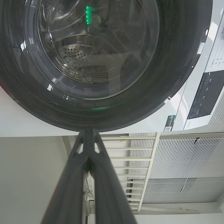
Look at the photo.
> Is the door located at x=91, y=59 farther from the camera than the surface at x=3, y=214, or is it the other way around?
It would be the surface at x=3, y=214.
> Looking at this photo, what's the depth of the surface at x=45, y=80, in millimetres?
Its depth is about 404 mm.
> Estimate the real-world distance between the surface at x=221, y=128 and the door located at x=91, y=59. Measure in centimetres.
I'd say 206.3 cm.
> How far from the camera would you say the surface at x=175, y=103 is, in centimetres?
Roughly 48.9 cm from the viewpoint.
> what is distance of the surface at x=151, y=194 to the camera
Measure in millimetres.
Estimated at 2754 mm.
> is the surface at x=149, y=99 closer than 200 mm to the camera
Nope
